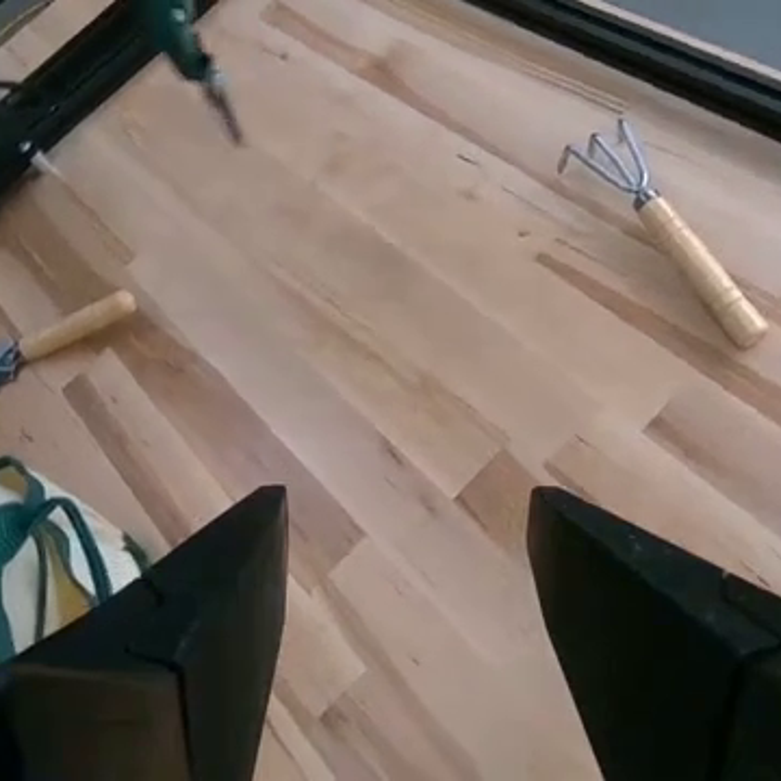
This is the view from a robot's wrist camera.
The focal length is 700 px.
Q1. Turning the photo 90 degrees so its left edge becomes the bottom, would the wooden tool handle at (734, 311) be below or above the gripper?
A) above B) below
A1. A

Q2. Scanning the gripper right-to-left across the camera view, does it line up with the wooden tool handle before or after crossing where it is now?
A) after B) before
A2. B

